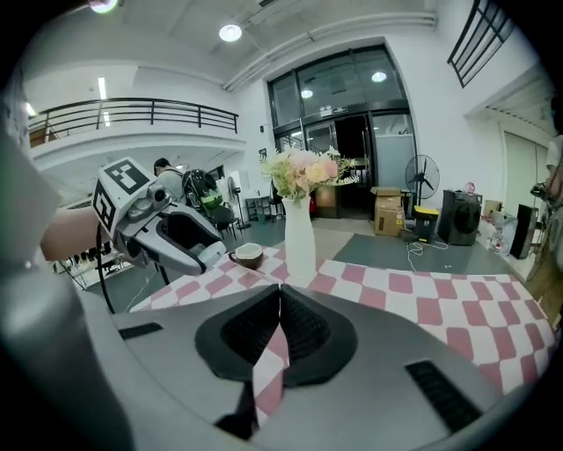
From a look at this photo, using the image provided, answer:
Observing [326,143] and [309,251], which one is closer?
[309,251]

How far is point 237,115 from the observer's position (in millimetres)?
3700

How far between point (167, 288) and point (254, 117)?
4.614m

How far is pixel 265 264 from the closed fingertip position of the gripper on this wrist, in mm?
388

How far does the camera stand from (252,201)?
4.219 meters

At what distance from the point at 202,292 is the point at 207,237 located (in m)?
0.276

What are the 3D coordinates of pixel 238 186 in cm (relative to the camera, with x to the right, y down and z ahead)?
(-144.5, -115.7, 416.5)

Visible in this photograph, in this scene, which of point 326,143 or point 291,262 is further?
point 326,143

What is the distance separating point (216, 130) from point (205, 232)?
449.5 cm

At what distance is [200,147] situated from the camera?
2903 millimetres

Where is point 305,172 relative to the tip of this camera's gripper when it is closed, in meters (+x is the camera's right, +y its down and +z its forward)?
(0.050, -0.147, 0.136)

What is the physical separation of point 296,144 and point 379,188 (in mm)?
2368

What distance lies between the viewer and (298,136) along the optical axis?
3.240m

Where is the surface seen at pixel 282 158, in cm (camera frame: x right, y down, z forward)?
(0.0, -12.7, 25.5)

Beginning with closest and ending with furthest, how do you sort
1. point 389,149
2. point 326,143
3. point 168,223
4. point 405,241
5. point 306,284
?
point 168,223 < point 306,284 < point 405,241 < point 389,149 < point 326,143

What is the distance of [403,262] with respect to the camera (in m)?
1.315

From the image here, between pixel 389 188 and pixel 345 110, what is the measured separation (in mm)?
1991

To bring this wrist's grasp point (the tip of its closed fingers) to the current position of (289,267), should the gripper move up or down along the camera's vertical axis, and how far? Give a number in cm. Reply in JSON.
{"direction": "down", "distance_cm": 8.6}

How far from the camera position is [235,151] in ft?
13.271

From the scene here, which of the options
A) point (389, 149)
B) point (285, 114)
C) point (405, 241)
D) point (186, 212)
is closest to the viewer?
point (186, 212)

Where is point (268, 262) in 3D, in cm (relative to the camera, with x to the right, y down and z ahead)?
(-5.4, 15.3, 49.0)

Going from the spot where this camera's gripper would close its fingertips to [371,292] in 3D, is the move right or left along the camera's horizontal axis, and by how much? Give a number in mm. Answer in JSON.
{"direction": "right", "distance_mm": 233}

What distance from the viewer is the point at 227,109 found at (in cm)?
341.7

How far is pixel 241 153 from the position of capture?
4120 millimetres

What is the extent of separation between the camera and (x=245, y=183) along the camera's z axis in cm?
426.8

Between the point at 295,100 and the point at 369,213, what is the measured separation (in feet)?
11.855
